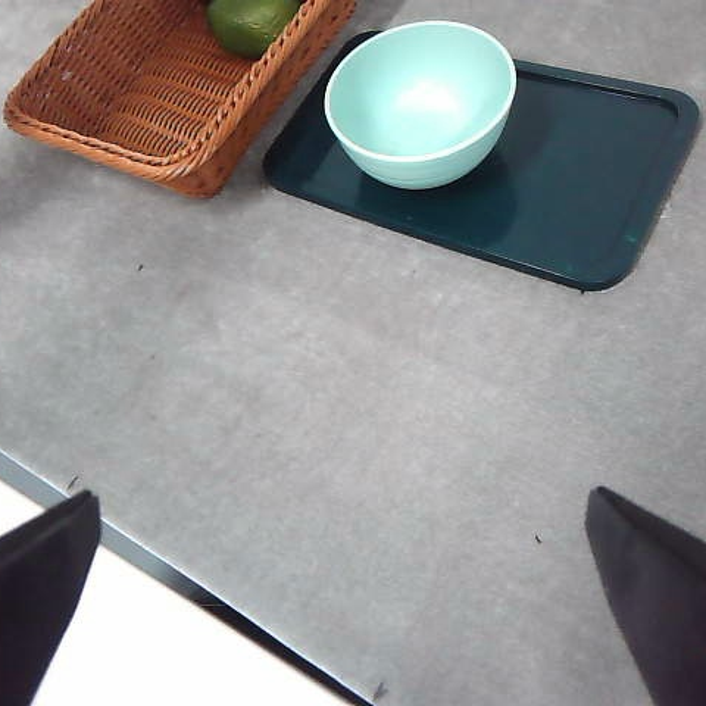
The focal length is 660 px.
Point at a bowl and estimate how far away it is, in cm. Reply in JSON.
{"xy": [419, 103], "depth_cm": 46.5}
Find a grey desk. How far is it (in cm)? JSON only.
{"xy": [346, 412], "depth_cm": 39.1}
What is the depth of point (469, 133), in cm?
44.8
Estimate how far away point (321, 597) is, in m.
0.346
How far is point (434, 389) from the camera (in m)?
0.387
